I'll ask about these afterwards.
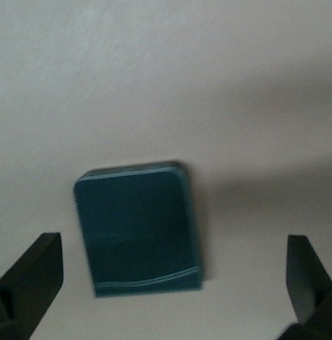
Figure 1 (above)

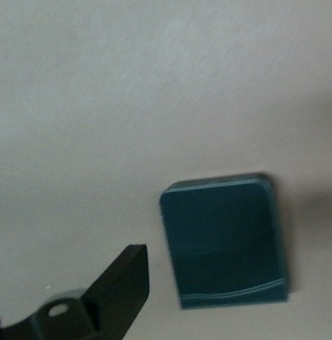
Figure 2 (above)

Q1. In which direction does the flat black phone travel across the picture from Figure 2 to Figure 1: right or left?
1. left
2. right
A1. 1.

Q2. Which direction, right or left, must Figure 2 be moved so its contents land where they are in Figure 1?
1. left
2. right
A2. 1.

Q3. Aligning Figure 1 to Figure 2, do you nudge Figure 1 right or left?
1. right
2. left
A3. 1.

